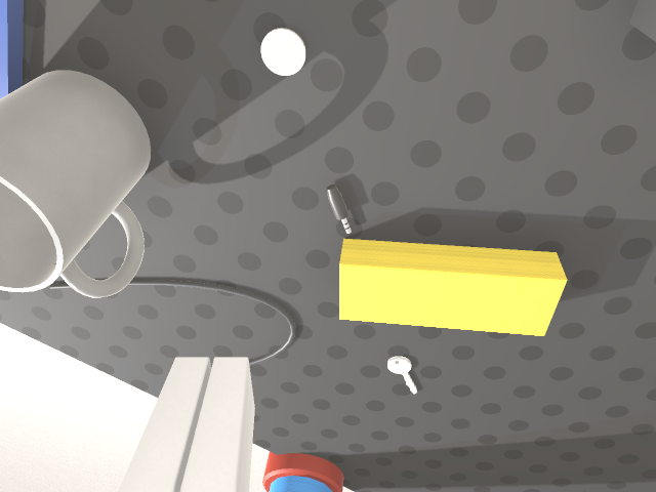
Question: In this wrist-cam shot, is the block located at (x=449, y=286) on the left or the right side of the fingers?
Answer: right

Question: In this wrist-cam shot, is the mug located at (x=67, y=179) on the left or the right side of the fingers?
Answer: left

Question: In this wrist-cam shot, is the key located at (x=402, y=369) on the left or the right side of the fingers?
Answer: right

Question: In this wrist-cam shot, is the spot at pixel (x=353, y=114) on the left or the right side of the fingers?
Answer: right

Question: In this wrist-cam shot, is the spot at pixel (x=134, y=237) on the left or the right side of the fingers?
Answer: left

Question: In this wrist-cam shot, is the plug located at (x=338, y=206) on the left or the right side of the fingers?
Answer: right

